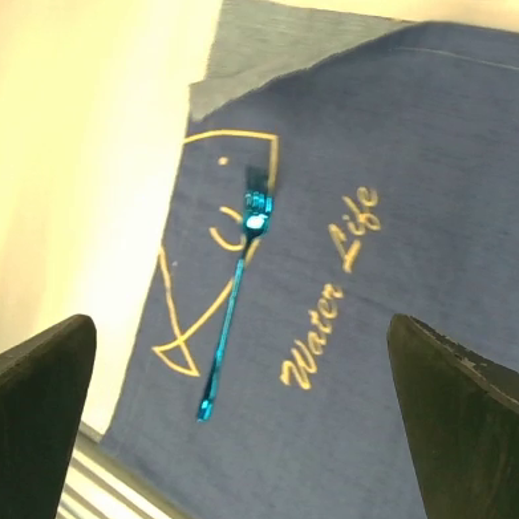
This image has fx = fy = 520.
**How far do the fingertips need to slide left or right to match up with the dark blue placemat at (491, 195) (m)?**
Right: 0.154m

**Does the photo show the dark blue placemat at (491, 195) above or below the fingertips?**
Above

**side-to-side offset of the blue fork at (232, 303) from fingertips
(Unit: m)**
Left: 0.012m

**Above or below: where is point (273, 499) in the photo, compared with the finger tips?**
Below

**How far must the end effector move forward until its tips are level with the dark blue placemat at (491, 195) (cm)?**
15.7cm

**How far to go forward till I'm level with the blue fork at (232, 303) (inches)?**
6.1in

